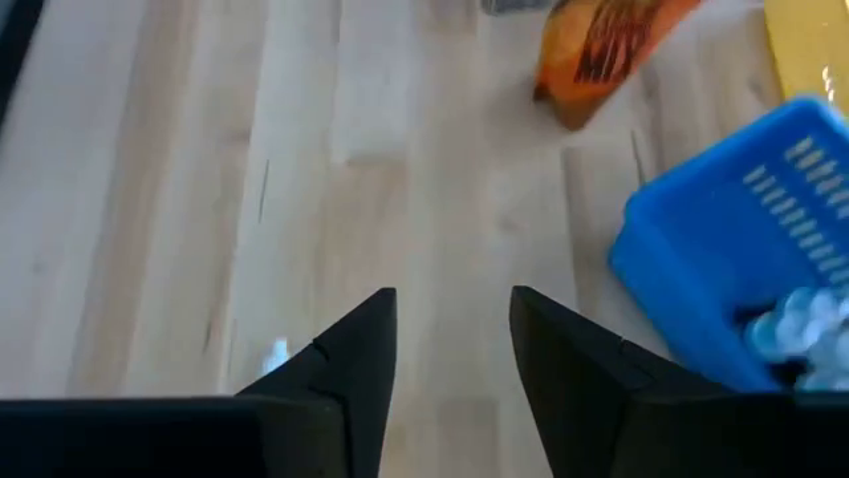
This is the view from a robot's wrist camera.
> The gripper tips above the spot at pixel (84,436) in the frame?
yes
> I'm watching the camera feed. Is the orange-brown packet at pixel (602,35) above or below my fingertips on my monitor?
above
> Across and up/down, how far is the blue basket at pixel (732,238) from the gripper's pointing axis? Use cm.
right 15.7, then down 2.6
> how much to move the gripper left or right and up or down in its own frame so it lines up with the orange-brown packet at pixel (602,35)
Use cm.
right 7.3, then up 7.4
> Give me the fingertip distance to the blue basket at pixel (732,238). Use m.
0.200
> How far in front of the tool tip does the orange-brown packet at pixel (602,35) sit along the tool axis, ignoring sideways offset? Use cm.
12.4
